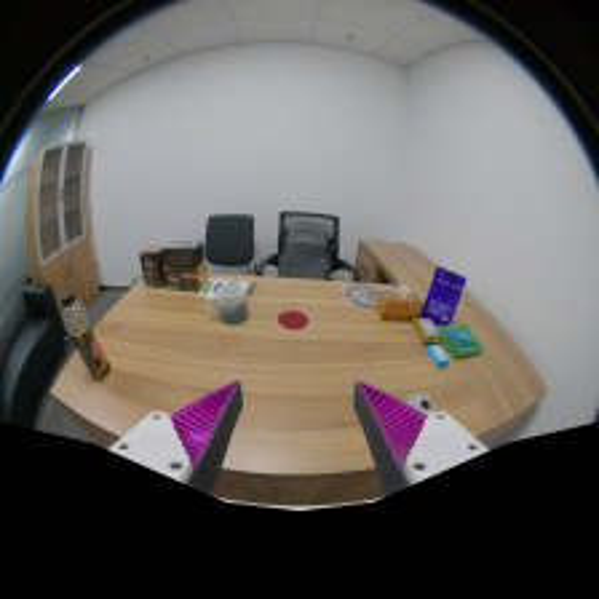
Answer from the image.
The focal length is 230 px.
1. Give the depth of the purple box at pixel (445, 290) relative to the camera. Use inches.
about 27.5 in
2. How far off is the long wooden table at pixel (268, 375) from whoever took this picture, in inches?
about 19.8 in
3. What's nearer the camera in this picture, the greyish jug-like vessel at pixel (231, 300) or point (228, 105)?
the greyish jug-like vessel at pixel (231, 300)
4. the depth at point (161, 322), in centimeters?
about 62.0 cm
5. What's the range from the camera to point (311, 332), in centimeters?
about 65.4 cm
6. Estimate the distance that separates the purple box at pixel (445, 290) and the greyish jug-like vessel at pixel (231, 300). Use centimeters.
about 69.4 cm
